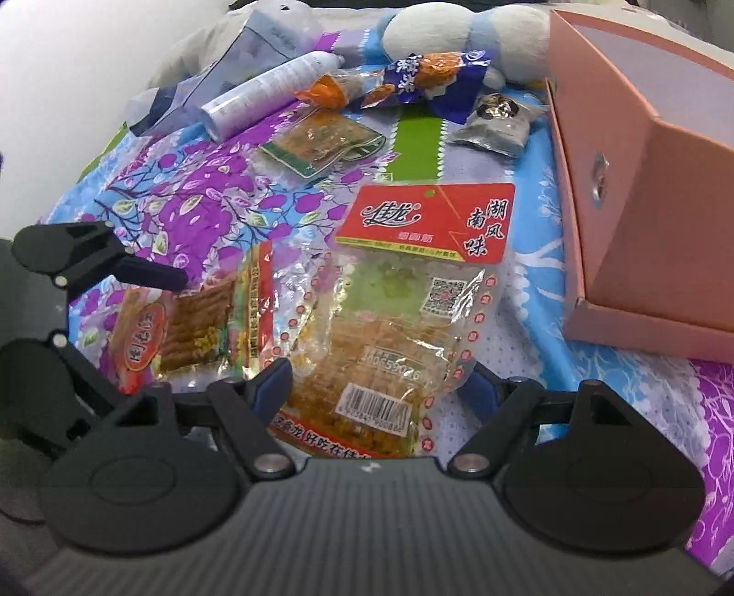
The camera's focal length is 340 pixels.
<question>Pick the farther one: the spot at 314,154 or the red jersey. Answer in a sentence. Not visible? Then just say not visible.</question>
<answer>not visible</answer>
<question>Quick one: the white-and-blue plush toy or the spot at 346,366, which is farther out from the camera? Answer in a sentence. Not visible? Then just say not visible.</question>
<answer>I think the white-and-blue plush toy.</answer>
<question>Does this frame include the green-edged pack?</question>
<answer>Yes</answer>
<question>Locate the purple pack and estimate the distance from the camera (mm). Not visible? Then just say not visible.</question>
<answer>426,74, 277 mm</answer>
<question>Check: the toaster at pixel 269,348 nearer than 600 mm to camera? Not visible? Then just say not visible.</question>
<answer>not visible</answer>
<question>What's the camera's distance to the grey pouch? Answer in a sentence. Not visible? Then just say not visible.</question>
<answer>The camera is 238 mm from the grey pouch.</answer>
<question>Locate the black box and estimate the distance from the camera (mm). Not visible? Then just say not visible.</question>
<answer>not visible</answer>
